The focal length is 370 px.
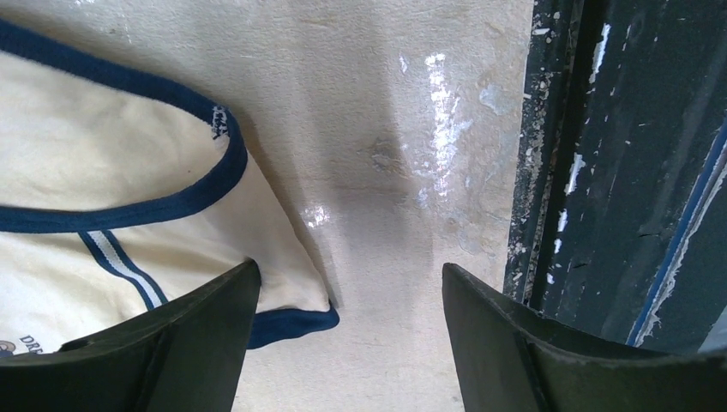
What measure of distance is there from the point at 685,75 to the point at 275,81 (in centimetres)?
14.2

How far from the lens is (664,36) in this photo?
0.121 m

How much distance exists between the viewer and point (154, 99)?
0.110 meters

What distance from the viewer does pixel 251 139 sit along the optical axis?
0.401ft

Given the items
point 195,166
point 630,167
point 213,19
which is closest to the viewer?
point 213,19

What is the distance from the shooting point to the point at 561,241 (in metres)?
0.166

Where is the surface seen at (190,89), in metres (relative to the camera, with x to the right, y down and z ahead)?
(-0.054, -0.036, 0.111)

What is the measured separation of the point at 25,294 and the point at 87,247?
0.118ft

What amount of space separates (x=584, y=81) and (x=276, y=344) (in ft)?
0.555

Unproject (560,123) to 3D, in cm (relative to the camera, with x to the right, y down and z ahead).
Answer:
(7.1, -3.1, 13.7)

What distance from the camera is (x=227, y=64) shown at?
4.29 inches

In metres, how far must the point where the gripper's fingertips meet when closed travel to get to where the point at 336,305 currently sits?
0.030

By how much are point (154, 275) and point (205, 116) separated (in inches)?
2.74

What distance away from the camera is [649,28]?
0.392 feet

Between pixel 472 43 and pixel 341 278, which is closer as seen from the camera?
pixel 472 43

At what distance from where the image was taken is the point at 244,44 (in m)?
0.107

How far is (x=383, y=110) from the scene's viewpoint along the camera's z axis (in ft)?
0.407

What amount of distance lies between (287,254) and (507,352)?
9.2cm

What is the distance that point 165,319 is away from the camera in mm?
86

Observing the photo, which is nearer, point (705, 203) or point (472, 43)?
point (472, 43)

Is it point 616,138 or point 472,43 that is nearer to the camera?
point 472,43

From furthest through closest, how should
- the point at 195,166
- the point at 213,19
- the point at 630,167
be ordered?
1. the point at 630,167
2. the point at 195,166
3. the point at 213,19

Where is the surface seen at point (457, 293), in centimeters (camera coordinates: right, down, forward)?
(2.9, 2.8, 12.0)

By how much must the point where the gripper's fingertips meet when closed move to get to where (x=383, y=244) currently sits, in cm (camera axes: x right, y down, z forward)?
(1.4, -0.9, 0.6)

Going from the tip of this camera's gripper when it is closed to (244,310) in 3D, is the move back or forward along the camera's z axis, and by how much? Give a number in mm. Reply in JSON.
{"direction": "back", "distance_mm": 21}

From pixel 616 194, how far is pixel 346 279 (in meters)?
0.120

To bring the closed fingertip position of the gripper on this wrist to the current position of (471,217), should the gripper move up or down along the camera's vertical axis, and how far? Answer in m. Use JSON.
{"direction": "up", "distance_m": 0.020}
